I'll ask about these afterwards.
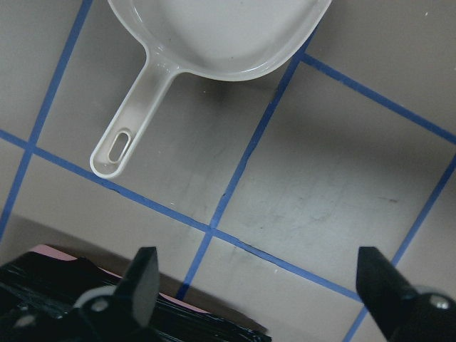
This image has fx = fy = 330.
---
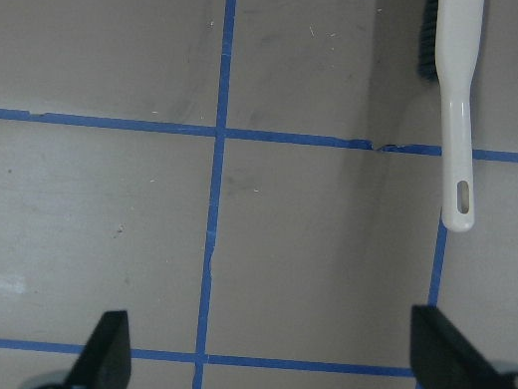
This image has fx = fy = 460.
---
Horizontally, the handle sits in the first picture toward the left.
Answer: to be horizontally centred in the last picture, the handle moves left.
